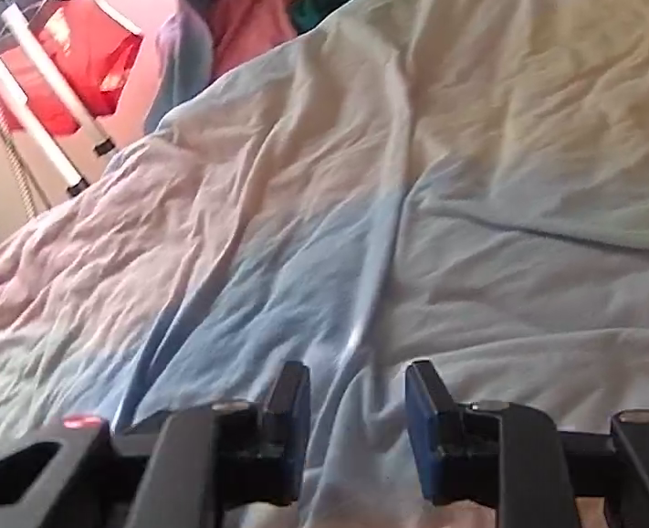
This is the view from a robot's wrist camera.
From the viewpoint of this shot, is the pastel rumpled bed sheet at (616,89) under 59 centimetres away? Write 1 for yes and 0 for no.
1
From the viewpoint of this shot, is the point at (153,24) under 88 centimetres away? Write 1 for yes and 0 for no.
0
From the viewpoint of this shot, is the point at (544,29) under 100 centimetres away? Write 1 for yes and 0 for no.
1
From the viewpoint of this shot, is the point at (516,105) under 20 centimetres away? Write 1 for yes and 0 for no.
0
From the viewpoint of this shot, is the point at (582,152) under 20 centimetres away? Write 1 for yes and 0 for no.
0
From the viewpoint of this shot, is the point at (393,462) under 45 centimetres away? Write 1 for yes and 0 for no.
1
